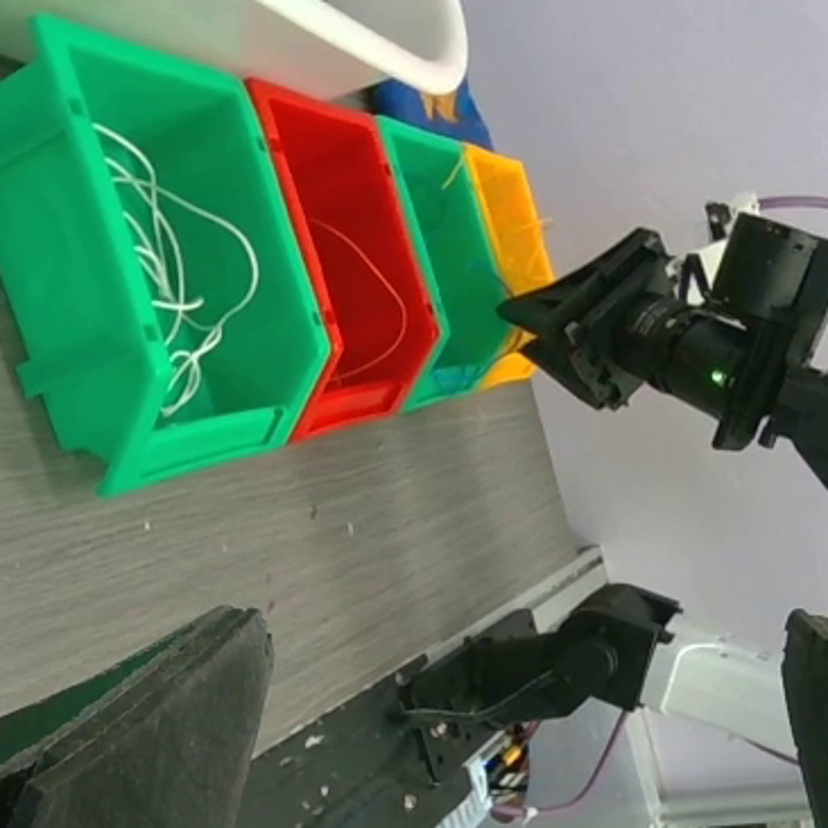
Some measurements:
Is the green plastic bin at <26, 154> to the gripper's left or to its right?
left
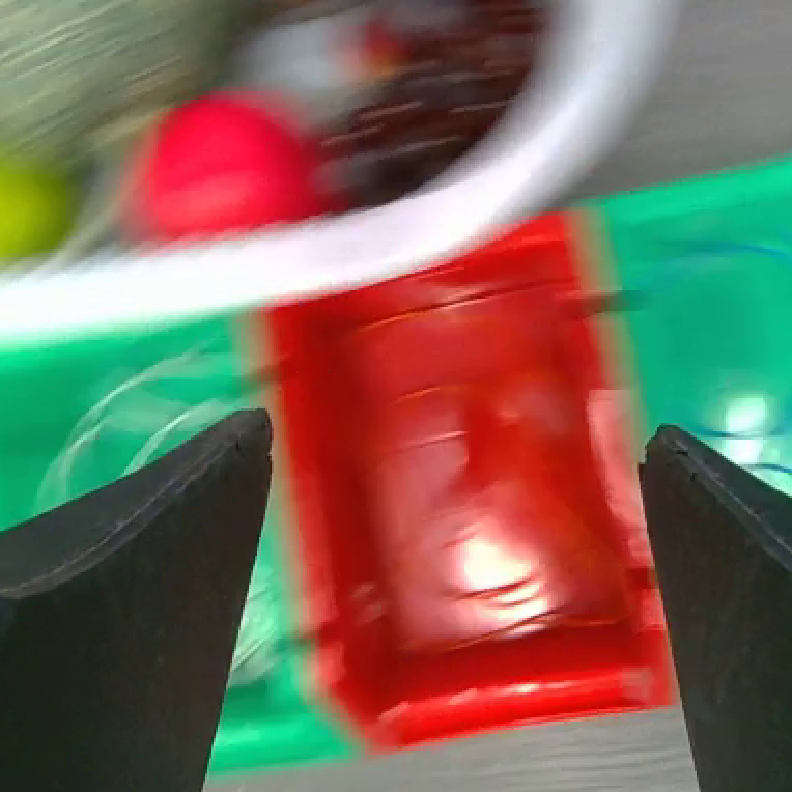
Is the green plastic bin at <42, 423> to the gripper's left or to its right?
left
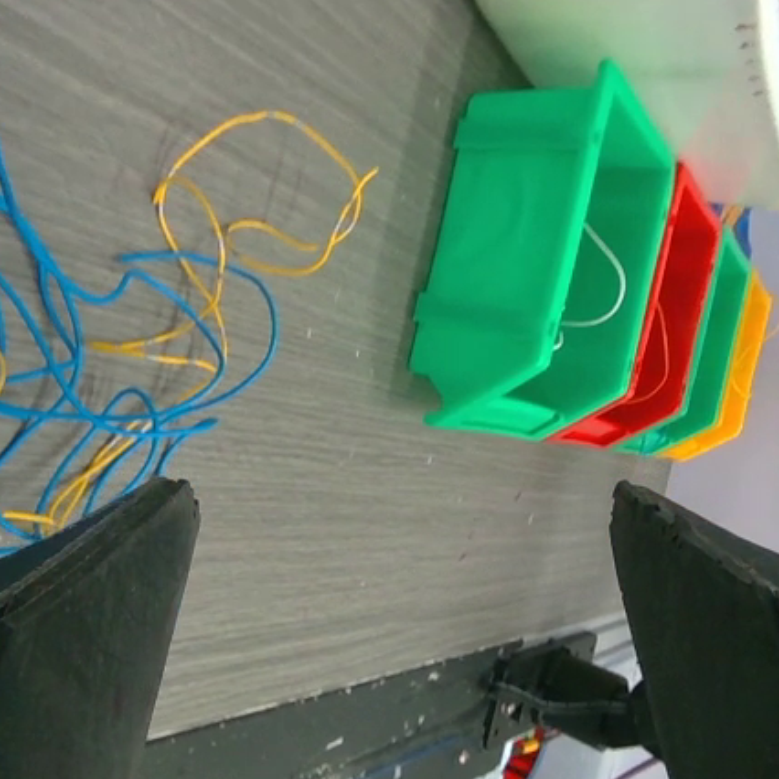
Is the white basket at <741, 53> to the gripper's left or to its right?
right
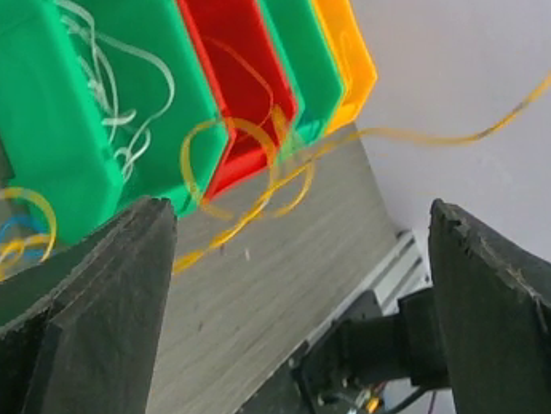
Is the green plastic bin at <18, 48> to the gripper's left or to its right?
left
